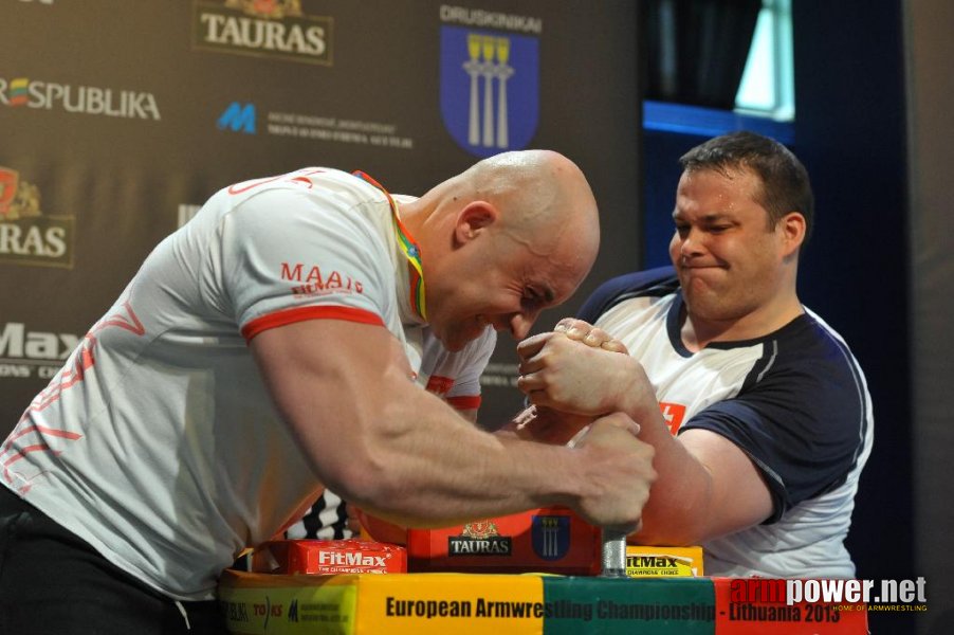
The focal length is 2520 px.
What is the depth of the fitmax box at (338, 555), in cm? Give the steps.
Endpoints: (251, 557), (406, 557)
Real size ≈ 18.4 cm
Apparent size = 406 − 251 = 155 px
Distance from the camera = focal length × real size / apparent size = 2520 × 18.4 / 155 = 299.1 cm
